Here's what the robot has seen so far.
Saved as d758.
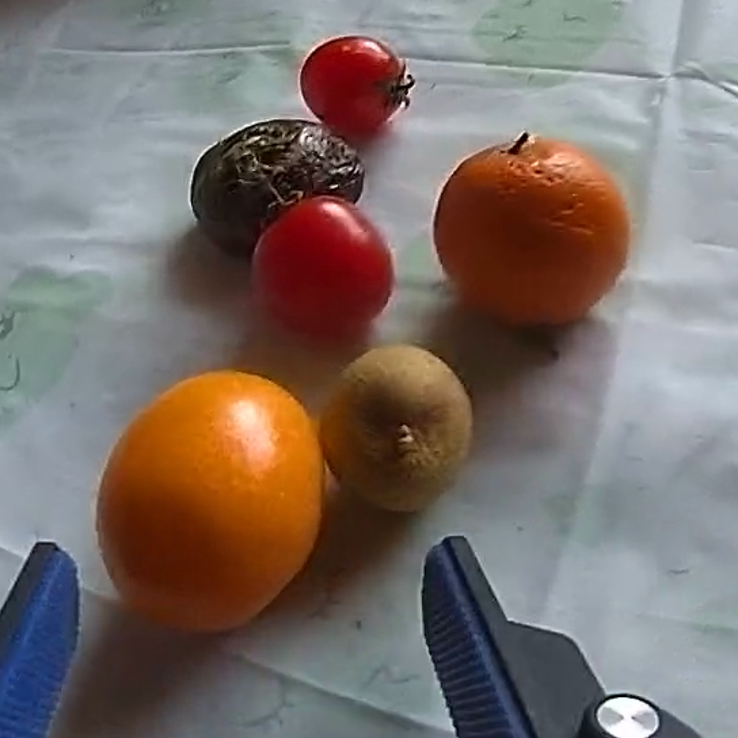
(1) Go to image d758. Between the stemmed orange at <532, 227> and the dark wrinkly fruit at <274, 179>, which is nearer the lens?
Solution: The stemmed orange.
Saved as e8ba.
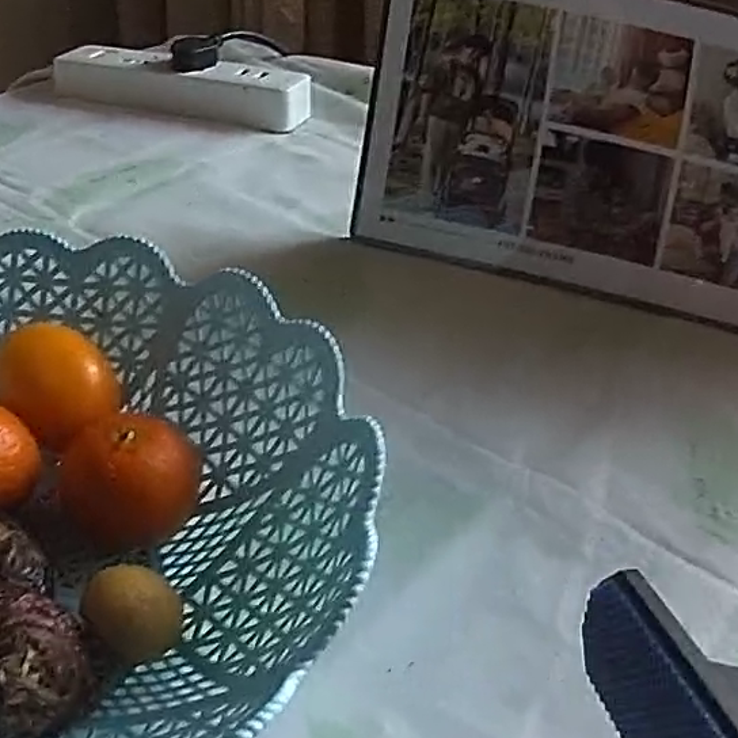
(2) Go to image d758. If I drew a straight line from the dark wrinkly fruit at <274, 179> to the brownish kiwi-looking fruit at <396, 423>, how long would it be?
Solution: My estimate is 71 millimeters.
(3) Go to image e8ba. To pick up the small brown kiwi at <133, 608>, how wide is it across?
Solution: Maybe 23 millimeters.
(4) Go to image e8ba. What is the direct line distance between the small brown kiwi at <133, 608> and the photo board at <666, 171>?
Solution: roughly 296 millimeters
